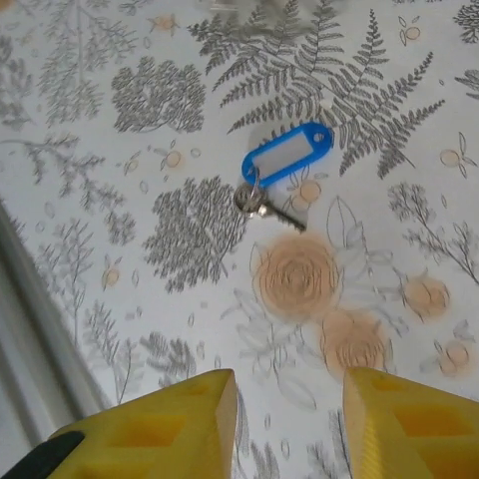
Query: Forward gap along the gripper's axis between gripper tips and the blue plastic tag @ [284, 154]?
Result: roughly 131 millimetres
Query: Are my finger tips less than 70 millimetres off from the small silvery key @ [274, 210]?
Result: no
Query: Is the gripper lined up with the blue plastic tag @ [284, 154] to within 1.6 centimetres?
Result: no
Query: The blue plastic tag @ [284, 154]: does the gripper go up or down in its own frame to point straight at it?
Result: up
